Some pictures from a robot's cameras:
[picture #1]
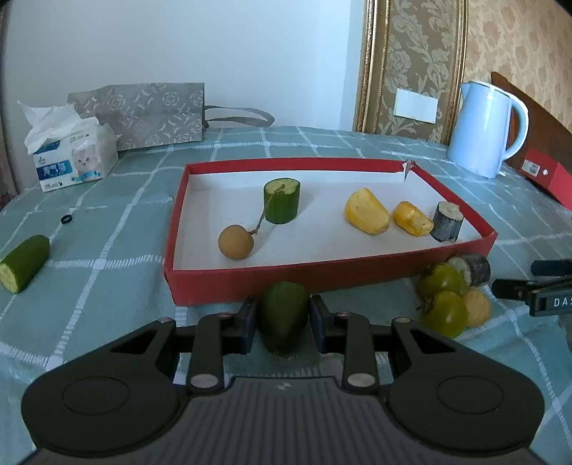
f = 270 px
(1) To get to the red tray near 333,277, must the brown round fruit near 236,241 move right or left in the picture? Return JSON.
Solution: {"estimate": "right"}
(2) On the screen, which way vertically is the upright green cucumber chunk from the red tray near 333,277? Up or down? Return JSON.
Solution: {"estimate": "up"}
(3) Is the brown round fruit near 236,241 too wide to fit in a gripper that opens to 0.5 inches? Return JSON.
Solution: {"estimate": true}
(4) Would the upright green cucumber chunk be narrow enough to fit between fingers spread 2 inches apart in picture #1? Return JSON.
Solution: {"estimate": true}
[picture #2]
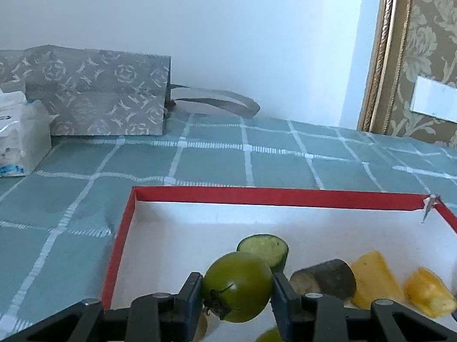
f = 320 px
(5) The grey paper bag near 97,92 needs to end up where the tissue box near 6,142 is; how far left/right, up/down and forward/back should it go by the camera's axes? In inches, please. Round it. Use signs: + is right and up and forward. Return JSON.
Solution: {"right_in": -2, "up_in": -4, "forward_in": -5}
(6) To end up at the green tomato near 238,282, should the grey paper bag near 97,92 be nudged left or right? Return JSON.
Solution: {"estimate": "right"}
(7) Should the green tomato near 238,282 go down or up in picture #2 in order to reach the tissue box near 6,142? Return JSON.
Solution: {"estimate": "up"}
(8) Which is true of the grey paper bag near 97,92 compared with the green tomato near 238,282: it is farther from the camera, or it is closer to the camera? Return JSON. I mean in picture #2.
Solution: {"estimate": "farther"}
